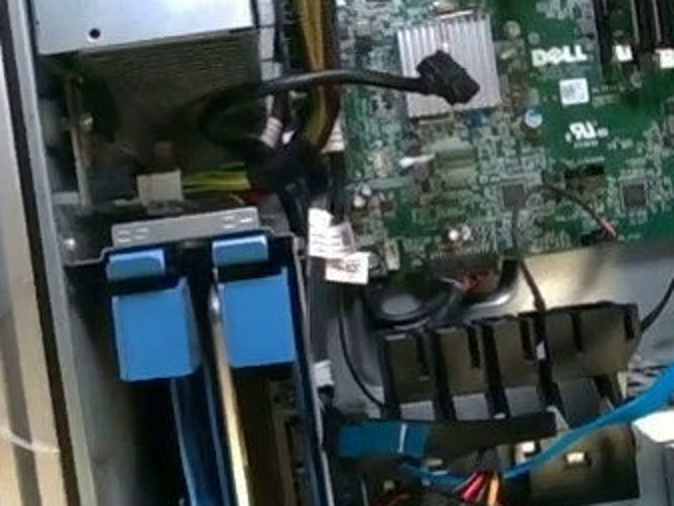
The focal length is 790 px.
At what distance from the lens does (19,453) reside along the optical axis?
1.282ft

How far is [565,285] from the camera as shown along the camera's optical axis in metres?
0.400

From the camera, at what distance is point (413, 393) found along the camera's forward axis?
303mm

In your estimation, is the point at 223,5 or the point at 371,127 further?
the point at 371,127

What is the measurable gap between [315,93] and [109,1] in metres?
0.095

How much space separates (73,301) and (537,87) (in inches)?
9.85

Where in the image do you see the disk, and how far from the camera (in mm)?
[269, 465], 243 mm

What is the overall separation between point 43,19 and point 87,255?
0.252 ft

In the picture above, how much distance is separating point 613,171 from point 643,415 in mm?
158

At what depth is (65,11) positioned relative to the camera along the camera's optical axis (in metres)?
0.224

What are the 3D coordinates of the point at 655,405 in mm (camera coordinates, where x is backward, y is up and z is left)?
(-262, -50, -105)

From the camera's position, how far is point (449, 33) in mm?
371

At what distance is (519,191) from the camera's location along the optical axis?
15.01 inches

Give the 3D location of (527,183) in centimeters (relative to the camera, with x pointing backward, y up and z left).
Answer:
(-38.2, 3.4, -9.1)

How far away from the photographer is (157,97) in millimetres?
293

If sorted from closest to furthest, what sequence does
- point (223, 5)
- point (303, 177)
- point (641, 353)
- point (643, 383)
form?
point (223, 5)
point (303, 177)
point (643, 383)
point (641, 353)

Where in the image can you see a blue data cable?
(671, 375)

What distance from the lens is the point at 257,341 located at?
238mm

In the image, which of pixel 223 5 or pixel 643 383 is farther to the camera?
pixel 643 383
